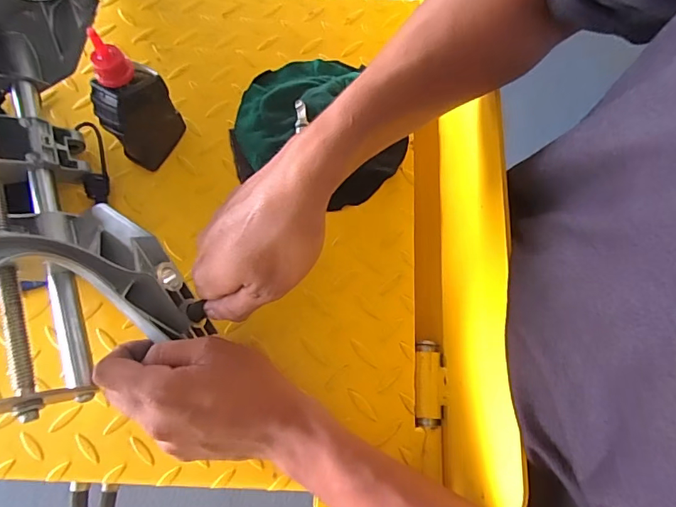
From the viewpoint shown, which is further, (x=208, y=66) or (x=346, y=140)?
(x=208, y=66)

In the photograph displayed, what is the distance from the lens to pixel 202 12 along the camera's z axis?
48.4 centimetres

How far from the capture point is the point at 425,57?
0.300 meters

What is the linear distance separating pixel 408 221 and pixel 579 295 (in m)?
0.191

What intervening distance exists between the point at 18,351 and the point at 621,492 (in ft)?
1.152

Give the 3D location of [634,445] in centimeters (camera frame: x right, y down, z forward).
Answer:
(13.6, 8.8, 20.9)

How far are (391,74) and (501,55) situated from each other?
98 millimetres

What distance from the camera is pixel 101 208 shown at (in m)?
0.373

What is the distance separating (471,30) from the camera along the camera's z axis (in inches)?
12.16

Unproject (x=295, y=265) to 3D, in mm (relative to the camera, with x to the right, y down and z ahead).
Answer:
(-27, 8, 297)

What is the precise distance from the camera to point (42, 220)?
0.358 m

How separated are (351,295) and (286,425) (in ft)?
0.417

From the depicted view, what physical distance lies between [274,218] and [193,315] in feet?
0.414

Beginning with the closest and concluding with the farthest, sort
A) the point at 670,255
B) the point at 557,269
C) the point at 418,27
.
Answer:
the point at 670,255 < the point at 557,269 < the point at 418,27

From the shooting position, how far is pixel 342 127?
284 millimetres

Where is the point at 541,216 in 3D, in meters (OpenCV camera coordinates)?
(0.135, -0.024, 0.302)

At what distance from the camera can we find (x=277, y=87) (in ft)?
1.467

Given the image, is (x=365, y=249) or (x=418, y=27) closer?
(x=418, y=27)

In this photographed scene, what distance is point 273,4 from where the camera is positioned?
489 millimetres

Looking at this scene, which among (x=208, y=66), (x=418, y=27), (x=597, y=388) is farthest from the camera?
(x=208, y=66)

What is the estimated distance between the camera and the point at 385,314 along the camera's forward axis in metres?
0.398

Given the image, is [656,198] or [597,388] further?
[597,388]

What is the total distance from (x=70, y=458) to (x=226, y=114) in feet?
1.065
